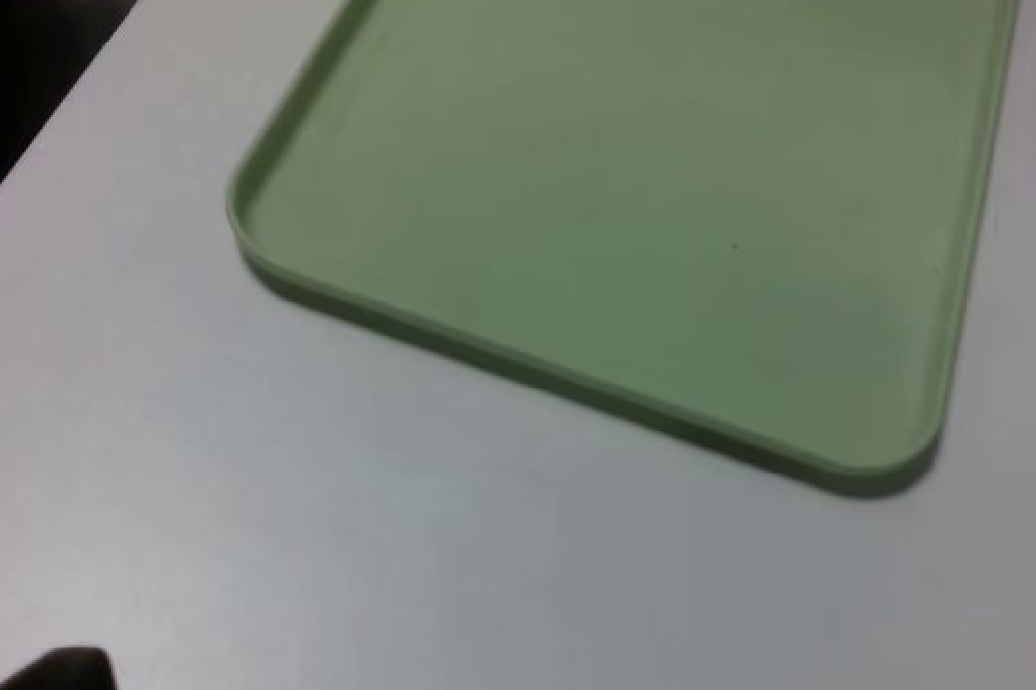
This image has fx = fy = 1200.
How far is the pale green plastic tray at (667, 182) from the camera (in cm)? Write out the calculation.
True size ~ 26.4 cm
Edge pixels: (286, 101), (975, 224)
Size in the image = sqrt((975 - 286)**2 + (224 - 101)**2) = 700 px
Depth = focal length * true size / size in the image = 1200 * 26.4 / 700 = 45.3 cm
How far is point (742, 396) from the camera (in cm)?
41.2
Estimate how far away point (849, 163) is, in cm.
47.4
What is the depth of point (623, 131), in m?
0.469
